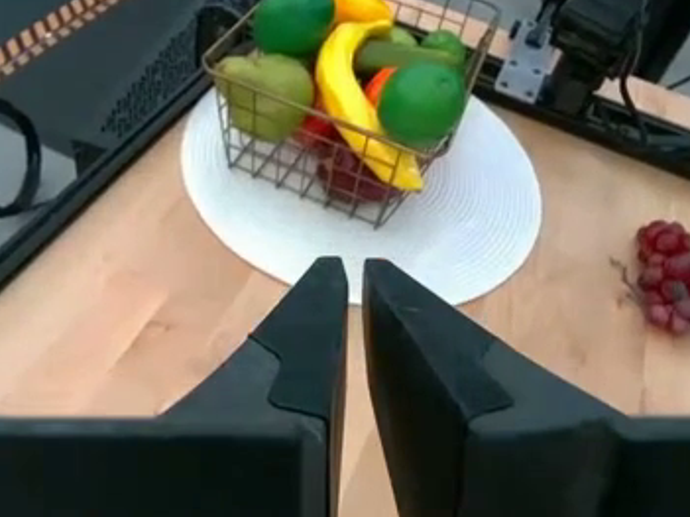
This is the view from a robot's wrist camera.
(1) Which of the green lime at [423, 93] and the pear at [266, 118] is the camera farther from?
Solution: The pear.
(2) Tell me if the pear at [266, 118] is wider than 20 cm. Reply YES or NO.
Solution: NO.
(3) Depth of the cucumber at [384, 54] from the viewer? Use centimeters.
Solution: 63 cm.
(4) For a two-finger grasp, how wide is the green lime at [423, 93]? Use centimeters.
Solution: 6 cm.
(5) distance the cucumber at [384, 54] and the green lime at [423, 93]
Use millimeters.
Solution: 155 mm.
